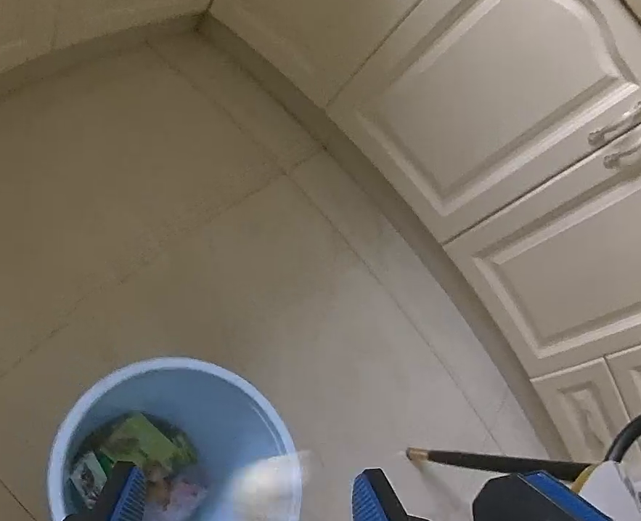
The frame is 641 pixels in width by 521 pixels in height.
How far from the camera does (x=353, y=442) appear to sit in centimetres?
82.0

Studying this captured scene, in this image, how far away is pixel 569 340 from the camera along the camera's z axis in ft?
3.16

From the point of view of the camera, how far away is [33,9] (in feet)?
1.95

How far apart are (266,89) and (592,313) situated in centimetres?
91.8

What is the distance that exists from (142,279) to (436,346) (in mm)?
661

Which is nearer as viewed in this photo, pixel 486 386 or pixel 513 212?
pixel 513 212

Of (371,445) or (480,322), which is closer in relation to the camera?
(371,445)

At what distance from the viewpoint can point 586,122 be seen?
723 mm

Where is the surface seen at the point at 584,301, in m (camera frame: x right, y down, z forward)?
(0.581, 0.058, 0.898)

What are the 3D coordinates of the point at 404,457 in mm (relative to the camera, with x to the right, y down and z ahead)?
(179, 386, 867)

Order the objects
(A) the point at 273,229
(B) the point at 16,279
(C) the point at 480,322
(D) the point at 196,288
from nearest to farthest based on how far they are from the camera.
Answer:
(B) the point at 16,279 < (D) the point at 196,288 < (A) the point at 273,229 < (C) the point at 480,322

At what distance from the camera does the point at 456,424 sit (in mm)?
981

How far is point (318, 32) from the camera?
3.083ft

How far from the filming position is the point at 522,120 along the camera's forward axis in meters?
0.80

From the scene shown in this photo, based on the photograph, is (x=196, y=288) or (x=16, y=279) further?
(x=196, y=288)

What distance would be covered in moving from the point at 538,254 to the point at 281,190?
563 millimetres

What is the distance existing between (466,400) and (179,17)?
114.3 centimetres

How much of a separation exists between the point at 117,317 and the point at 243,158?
44.8 centimetres

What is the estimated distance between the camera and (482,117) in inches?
33.45

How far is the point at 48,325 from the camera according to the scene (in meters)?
0.62

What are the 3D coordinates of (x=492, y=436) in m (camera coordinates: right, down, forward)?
(0.440, 0.408, 1.038)

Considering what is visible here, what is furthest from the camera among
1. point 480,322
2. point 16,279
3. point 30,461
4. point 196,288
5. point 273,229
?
point 480,322

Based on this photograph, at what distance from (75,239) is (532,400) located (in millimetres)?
1130
